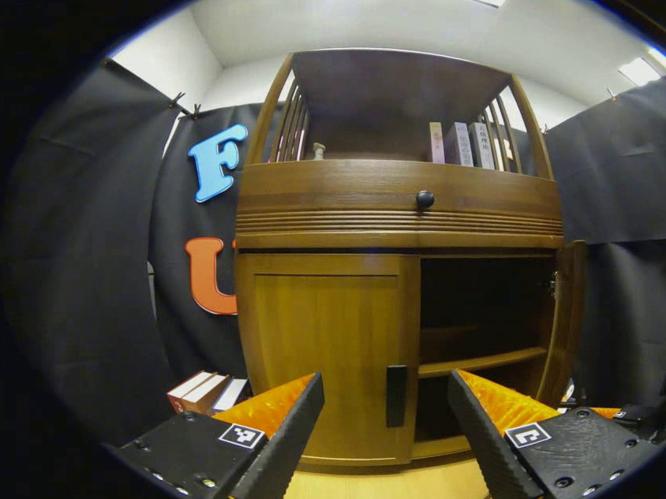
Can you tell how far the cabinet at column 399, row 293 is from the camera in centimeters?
The camera is 33.2 cm from the cabinet at column 399, row 293.
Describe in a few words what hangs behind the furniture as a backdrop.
Black fabric curtains
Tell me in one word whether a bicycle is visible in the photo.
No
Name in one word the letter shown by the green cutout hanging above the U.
F, but it's blue
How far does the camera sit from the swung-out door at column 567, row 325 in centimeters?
26.2 cm.
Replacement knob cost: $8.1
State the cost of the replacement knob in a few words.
$8.1
